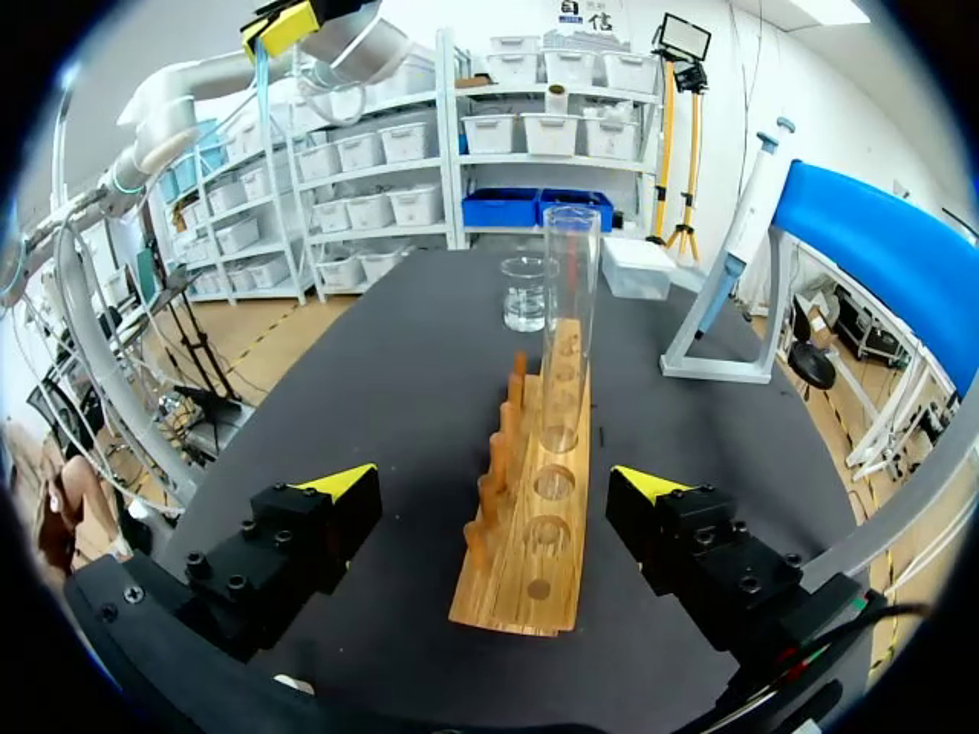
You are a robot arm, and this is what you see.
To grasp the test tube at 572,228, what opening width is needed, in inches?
0.7
